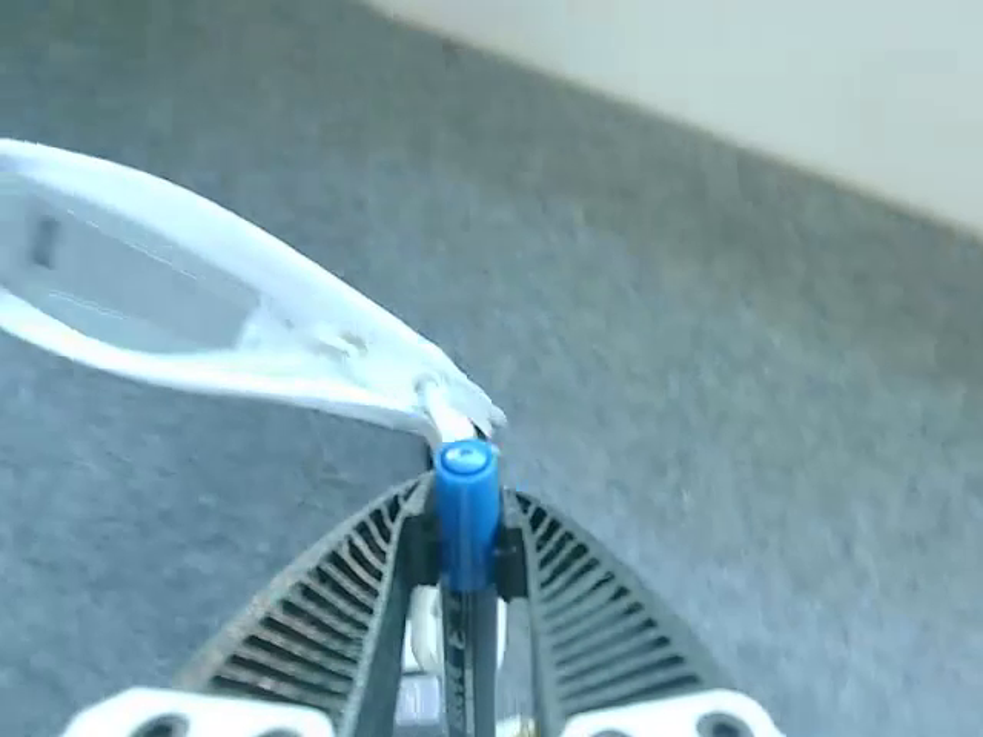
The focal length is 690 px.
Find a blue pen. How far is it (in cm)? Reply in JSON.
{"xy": [464, 508], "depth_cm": 11.7}
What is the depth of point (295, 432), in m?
0.353
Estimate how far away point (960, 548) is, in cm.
34.4
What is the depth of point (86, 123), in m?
0.433
